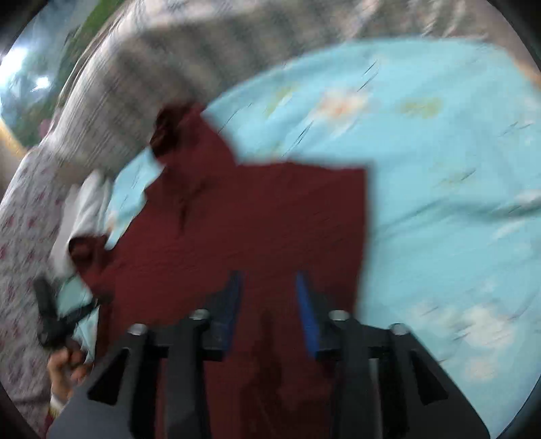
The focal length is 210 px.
As far as I can tell, the surface at (251, 149) is 29.9 cm from the camera.
The camera is separated from the sweater near (254, 230) by 20.5 cm.
The camera is separated from the surface at (149, 71) by 30.3 cm.
